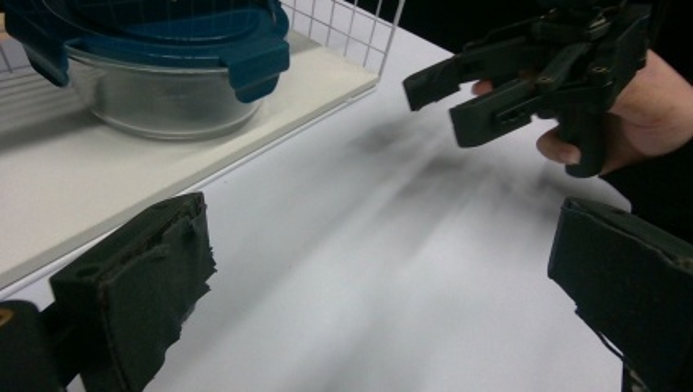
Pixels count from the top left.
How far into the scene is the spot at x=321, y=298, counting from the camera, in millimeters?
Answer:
197mm
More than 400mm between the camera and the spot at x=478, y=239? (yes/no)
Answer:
No
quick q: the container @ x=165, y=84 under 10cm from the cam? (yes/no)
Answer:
No
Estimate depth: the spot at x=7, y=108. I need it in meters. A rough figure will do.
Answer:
0.22m
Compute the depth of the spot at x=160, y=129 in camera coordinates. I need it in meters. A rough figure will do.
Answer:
0.23m
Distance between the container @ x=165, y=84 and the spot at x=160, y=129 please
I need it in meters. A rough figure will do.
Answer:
0.04m
